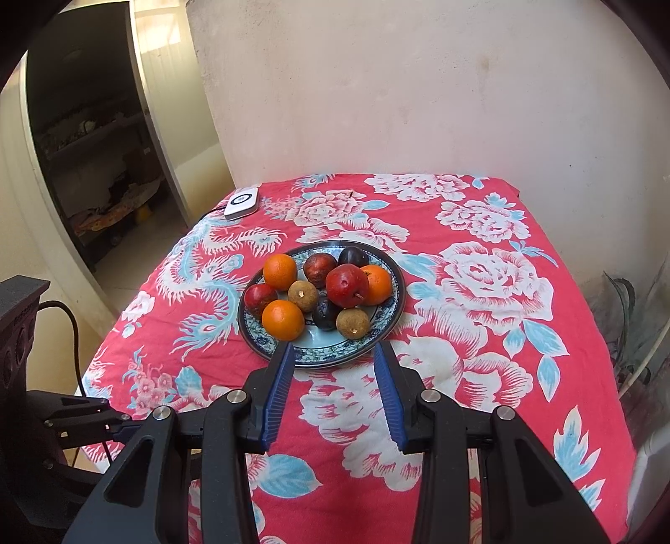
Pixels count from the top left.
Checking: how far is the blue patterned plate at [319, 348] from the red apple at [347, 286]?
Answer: approx. 5.5 centimetres
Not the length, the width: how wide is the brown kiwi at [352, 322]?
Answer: approx. 2.4 centimetres
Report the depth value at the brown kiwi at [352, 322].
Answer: approx. 18.3 centimetres
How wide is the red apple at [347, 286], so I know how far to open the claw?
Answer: approx. 3.0 centimetres
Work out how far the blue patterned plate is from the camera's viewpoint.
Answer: approx. 19.3 centimetres
